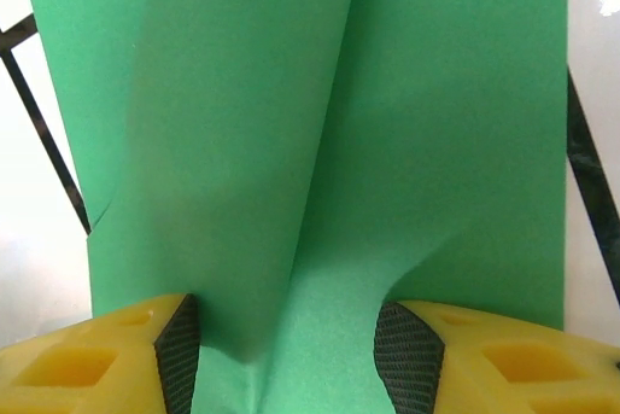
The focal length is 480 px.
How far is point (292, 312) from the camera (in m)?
0.10
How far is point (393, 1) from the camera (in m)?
0.07
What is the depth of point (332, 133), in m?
0.08
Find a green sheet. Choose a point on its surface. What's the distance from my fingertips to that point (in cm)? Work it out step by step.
Where the fingertips would meet: pixel (298, 316), depth ≈ 9.3 cm
Green sheet: pixel (434, 198), depth ≈ 8.0 cm
Ahead = object depth - fingertip depth = 8.0 - 9.3 = -1.3 cm
Right of the fingertips ≈ 2.3 cm
Down from the fingertips ≈ -2.5 cm
Straight-line distance = √(ahead² + right² + down²) = √((-1.3)² + 2.3² + (-2.5)²) = 3.6 cm
